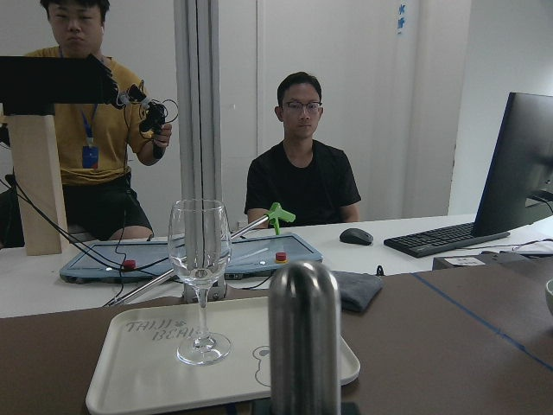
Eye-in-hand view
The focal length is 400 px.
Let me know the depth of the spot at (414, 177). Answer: 2.50m
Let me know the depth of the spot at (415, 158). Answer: 2.48m
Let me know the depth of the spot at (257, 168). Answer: 1.68m
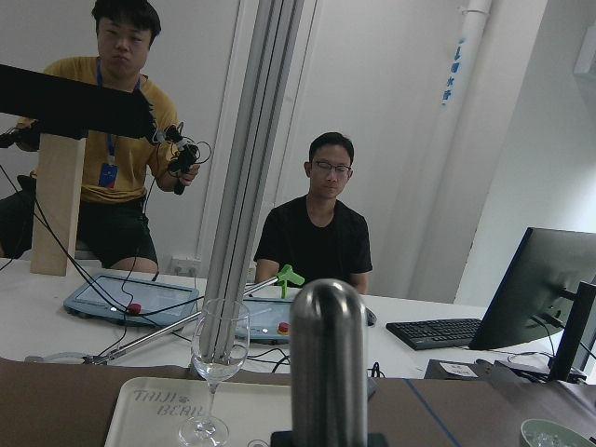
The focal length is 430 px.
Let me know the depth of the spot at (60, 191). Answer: 1.21m
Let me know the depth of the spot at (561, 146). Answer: 2.32m
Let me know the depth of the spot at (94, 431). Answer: 0.58m
